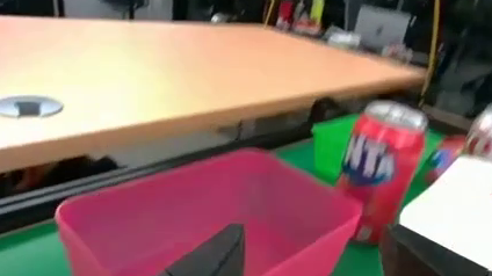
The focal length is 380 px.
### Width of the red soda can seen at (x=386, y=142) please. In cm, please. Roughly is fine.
6 centimetres

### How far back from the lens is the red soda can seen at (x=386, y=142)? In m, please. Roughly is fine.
0.31 metres

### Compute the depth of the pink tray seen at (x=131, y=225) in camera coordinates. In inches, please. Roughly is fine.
11 inches

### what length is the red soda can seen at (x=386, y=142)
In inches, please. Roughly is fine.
5 inches

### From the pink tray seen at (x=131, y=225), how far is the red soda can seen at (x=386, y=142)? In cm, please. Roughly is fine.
21 centimetres

